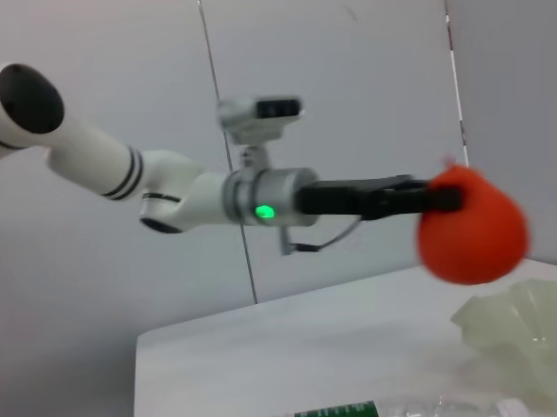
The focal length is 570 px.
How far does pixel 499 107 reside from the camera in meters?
0.895

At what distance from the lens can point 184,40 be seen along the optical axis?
85.3 centimetres

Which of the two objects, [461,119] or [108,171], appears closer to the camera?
[108,171]

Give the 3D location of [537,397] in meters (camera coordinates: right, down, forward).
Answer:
(0.204, 0.149, 0.452)

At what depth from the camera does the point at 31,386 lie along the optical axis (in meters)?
0.838

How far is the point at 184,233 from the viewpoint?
0.881 m

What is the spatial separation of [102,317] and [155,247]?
12.9 cm

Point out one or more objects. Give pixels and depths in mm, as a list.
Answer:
- plate [530,321]: 551 mm

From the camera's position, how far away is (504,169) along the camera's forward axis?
91.4 cm

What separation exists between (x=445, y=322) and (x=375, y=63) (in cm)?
45.3

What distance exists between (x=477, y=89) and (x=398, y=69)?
13.2 cm

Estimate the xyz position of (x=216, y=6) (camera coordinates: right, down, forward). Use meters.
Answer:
(-0.093, -0.304, 0.861)

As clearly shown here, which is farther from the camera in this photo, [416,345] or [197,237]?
[197,237]

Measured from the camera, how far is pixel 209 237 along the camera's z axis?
0.891 meters

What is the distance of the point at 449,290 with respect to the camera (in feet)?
2.635

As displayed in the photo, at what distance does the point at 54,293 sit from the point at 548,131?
747mm

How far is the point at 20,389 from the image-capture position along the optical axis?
2.736 ft

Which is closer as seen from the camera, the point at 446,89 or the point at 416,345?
the point at 416,345
